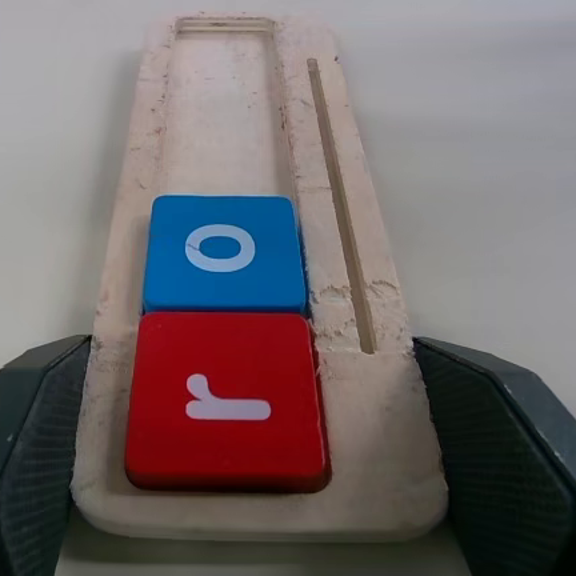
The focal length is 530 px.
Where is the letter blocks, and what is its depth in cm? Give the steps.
Position in the image: (226, 320)
Opposite edges: (136, 344), (314, 344)
Span in the image = 314 − 136 = 178 px
Actual span ≈ 3.1 cm
Distance = focal length × actual span / span in the image = 530 × 3.1 / 178 = 9.2 cm
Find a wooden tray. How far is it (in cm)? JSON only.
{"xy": [375, 439], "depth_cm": 8.7}
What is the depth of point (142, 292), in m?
0.103
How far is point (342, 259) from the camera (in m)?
0.111
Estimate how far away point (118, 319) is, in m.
0.100
